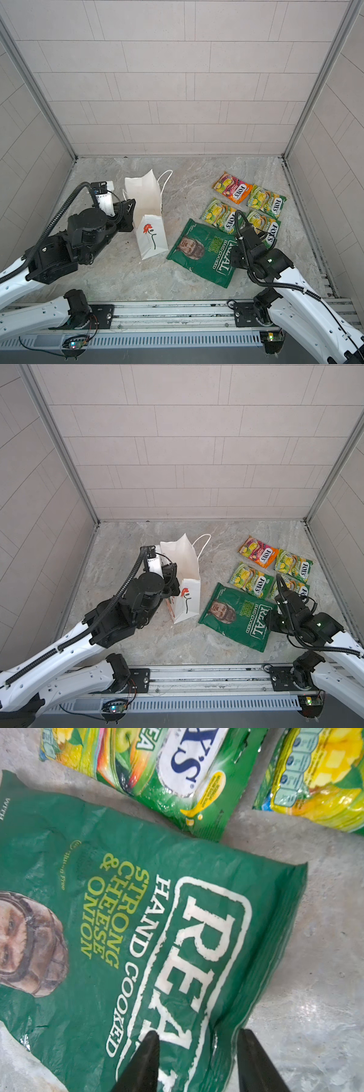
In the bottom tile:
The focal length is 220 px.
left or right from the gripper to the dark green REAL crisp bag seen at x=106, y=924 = Left.
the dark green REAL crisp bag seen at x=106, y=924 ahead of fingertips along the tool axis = 6.7 cm.
